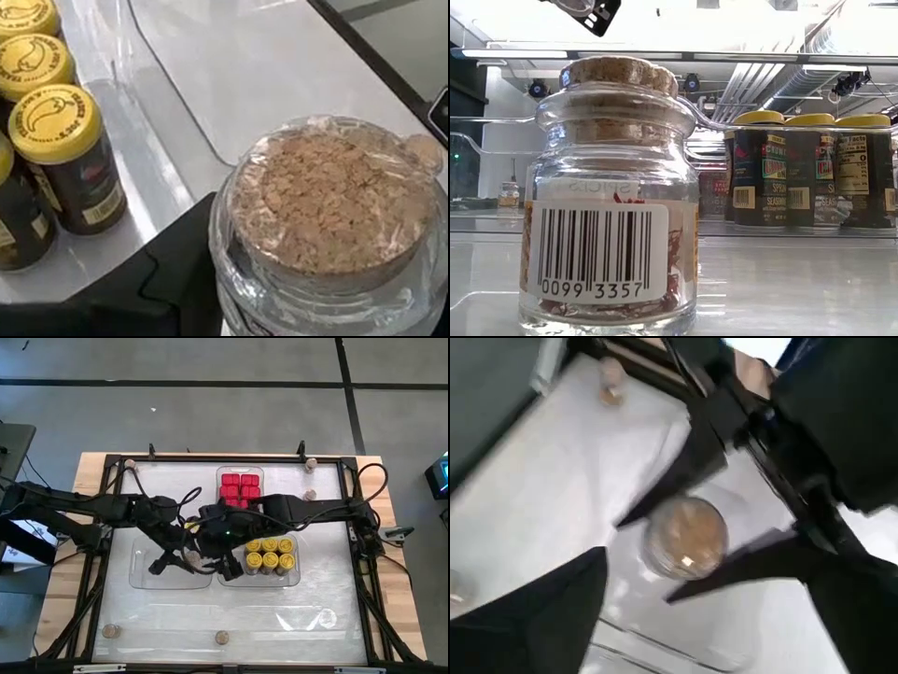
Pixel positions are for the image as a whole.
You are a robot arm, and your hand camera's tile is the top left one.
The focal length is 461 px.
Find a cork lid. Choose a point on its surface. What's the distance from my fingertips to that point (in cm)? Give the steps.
Where the fingertips would meet: at (316, 217), depth ≈ 11.0 cm
Cork lid: at (335, 211), depth ≈ 6.8 cm
Forward = object depth - fingertip depth = 6.8 - 11.0 = -4.2 cm
Right of the fingertips ≈ -0.1 cm
Down from the fingertips ≈ -0.8 cm
Total distance = √(forward² + right² + down²) = √((-4.2)² + (-0.1)² + (-0.8)²) = 4.3 cm
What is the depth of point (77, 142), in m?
0.25
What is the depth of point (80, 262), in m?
0.32
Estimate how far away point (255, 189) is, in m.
0.07
